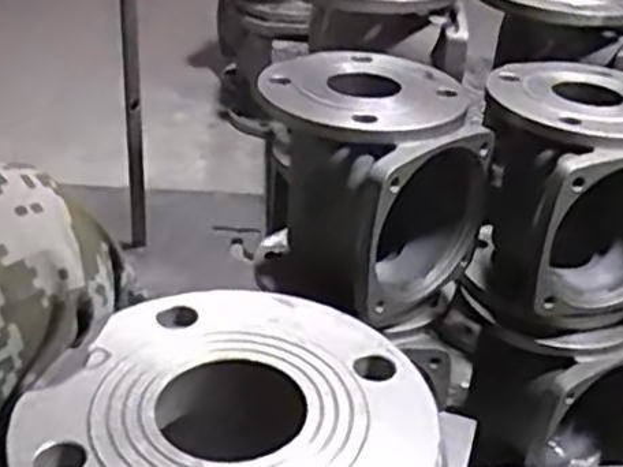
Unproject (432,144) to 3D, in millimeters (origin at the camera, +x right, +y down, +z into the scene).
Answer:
(96, -71, 660)

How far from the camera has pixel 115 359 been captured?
1.284 feet

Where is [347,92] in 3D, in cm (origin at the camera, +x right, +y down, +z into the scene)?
(3.1, -12.2, 71.5)

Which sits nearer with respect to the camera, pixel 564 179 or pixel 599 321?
pixel 564 179

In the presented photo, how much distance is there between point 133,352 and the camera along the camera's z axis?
1.302 ft

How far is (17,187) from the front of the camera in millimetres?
383

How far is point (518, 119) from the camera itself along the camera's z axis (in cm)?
70.8

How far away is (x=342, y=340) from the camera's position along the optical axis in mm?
417

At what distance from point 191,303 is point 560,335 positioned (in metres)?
0.434

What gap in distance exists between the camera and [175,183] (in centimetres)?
141.3

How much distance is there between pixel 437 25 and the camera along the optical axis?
0.853 m

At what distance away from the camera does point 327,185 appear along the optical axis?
78.1cm

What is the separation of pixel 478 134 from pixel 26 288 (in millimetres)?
437

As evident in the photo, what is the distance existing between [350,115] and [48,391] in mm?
380

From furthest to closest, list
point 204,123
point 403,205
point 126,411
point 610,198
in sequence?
point 204,123
point 403,205
point 610,198
point 126,411

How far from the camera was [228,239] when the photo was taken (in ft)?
4.024

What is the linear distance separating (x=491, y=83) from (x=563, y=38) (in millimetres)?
114

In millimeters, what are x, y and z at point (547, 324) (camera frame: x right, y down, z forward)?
(216, 83, 753)

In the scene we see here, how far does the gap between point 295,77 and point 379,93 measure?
77 millimetres

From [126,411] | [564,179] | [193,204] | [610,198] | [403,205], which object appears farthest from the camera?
[193,204]

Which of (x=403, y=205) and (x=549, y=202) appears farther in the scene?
(x=403, y=205)

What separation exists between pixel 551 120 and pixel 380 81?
15.0 cm
